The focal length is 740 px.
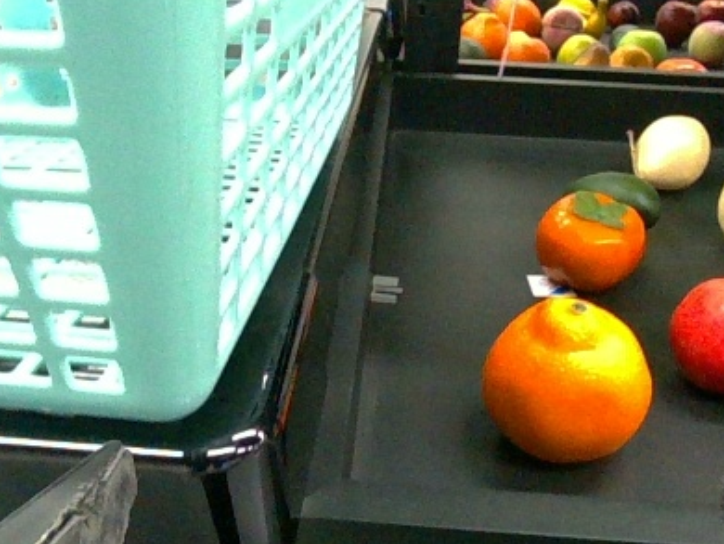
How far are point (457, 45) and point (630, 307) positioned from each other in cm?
44.4

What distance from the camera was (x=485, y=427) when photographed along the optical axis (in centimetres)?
44.9

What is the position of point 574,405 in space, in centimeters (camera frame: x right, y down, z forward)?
(11.3, 7.1, 39.0)

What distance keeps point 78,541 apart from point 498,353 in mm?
358

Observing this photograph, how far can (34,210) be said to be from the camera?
0.654 feet

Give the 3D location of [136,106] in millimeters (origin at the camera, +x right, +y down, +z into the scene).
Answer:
(-46, -33, 153)

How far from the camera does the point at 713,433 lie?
1.481ft

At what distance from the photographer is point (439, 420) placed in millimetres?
454

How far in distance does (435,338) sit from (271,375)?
34.2cm

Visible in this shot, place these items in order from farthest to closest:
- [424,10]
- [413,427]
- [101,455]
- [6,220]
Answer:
[424,10], [413,427], [6,220], [101,455]

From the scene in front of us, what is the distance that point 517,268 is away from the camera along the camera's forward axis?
0.67 m

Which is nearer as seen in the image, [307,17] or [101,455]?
[101,455]

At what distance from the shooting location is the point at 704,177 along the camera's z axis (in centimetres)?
87.8

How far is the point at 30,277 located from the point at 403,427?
0.30m

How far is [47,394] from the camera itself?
0.20 m

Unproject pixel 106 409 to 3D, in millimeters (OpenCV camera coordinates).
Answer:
(-69, 37, 198)

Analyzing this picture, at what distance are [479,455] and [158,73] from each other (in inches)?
13.03

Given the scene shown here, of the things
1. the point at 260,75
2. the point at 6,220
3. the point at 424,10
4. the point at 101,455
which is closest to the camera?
the point at 101,455

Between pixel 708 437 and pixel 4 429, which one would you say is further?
pixel 708 437

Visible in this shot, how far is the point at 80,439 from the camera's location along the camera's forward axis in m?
0.19

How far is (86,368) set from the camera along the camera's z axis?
19.7cm

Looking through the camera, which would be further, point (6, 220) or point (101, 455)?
point (6, 220)

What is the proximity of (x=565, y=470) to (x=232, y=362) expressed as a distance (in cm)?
25.8
